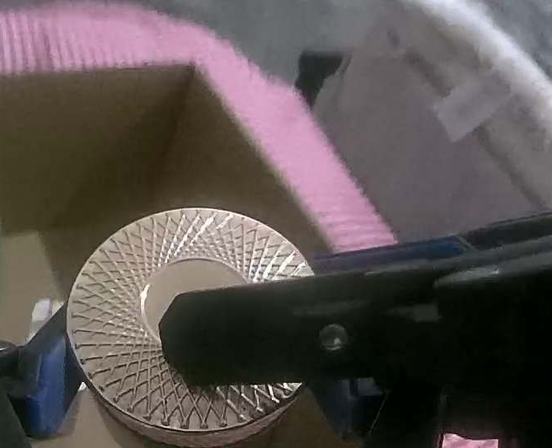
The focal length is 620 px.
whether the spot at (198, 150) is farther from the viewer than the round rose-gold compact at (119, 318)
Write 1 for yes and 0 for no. 1
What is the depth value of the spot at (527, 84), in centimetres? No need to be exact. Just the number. 57
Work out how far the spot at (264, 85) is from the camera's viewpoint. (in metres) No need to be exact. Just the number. 0.50
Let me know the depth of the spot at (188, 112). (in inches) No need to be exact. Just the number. 12
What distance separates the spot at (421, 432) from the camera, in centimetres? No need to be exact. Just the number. 8
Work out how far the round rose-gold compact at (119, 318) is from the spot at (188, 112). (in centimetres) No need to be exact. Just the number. 20
